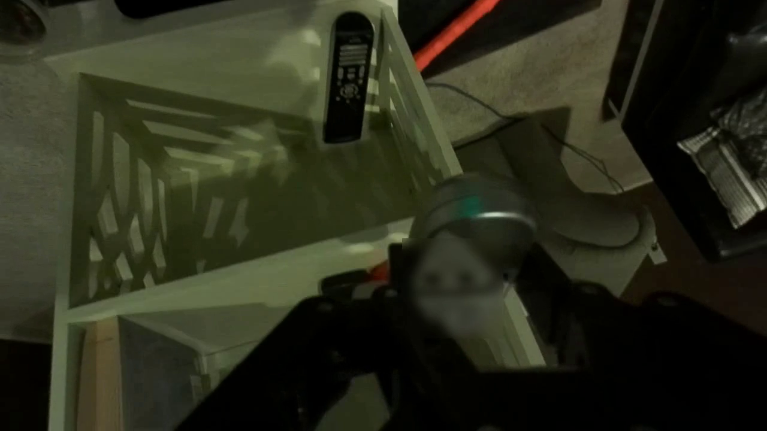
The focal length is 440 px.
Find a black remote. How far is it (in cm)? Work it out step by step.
Position in the image: (348, 78)
Edges: (328, 76), (367, 80)
Size in the image = √((367 − 328)² + (80 − 76)²) = 39 px
True size ≈ 5.7 cm
Depth = focal length × true size ÷ size in the image = 440 × 5.7 ÷ 39 = 64.3 cm
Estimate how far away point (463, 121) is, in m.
1.687
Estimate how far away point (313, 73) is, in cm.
61.9
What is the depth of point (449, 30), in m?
0.714
